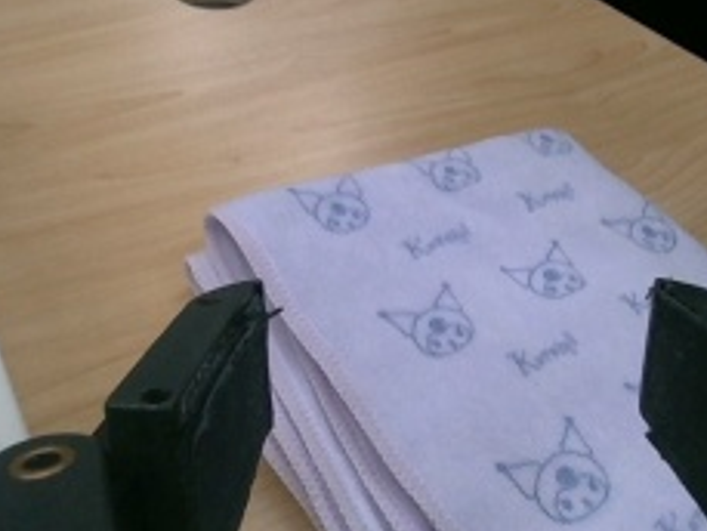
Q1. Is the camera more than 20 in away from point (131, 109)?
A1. nope

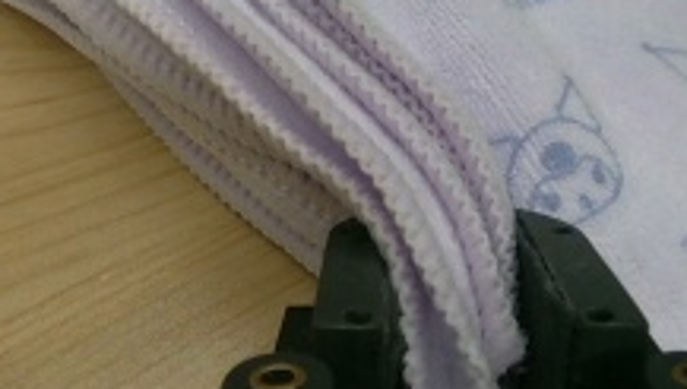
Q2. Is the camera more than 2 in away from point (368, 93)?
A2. yep

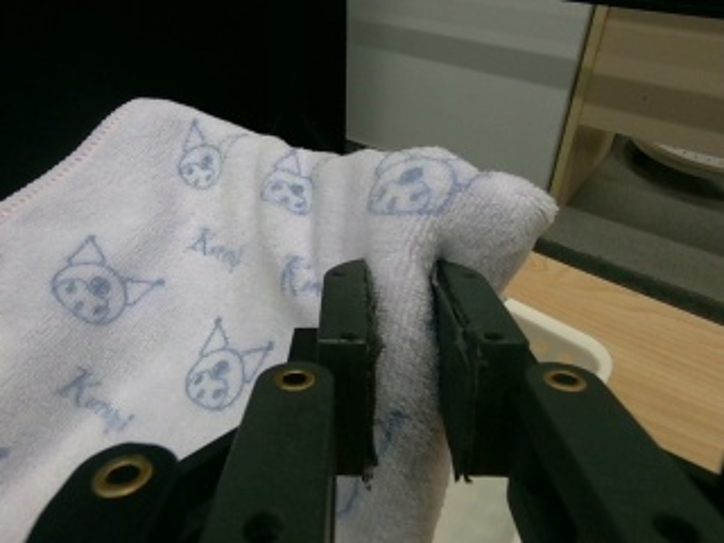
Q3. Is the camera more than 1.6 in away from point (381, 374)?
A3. yep

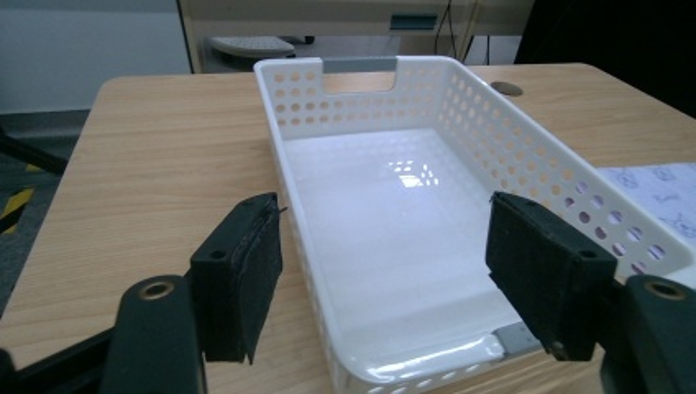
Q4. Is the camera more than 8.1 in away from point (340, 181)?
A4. yep

